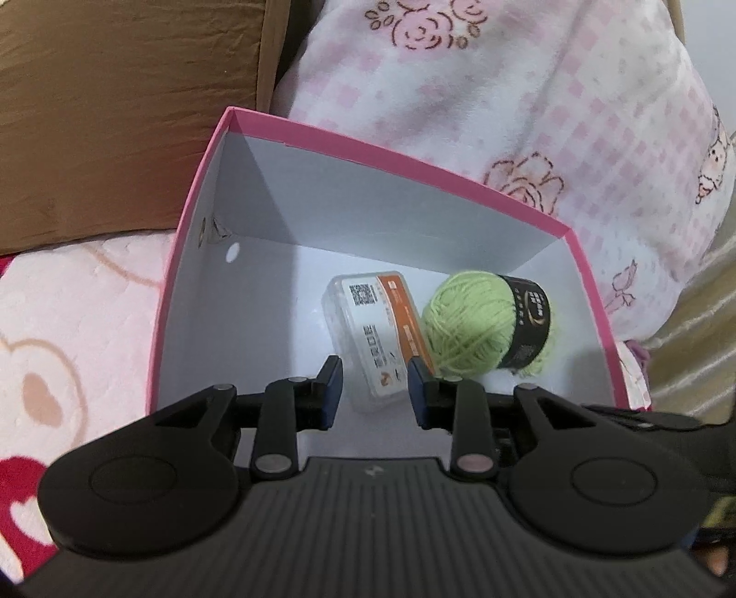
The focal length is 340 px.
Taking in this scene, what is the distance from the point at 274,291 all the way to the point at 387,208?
97mm

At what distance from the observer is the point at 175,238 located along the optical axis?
108mm

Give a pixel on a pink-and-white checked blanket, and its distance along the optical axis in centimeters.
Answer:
(529, 92), 20.0 centimeters

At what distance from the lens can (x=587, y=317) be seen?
0.793ft

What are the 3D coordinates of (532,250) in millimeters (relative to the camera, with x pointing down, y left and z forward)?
(-31, -147, 291)

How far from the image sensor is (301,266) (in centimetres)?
25.4

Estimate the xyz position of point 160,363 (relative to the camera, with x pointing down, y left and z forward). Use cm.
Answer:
(2.6, 6.9, 9.5)

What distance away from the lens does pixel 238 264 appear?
23.3 cm

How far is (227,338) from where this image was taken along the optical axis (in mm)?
205

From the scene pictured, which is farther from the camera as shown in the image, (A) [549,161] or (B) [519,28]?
(A) [549,161]

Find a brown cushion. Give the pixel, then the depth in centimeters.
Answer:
(115,115), 13.1 centimeters

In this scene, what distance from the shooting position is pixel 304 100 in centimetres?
21.1

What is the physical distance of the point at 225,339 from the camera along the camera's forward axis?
8.02 inches

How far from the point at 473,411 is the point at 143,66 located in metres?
0.209

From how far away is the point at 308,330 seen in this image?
234 millimetres

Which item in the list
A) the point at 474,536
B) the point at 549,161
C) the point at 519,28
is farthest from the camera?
the point at 549,161

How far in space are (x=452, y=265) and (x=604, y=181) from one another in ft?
0.574

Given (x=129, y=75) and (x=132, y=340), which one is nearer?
(x=129, y=75)

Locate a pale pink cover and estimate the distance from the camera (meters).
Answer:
[78,322], 0.156 meters

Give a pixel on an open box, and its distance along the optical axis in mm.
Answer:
[405, 166], 198 mm

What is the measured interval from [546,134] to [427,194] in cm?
11.8
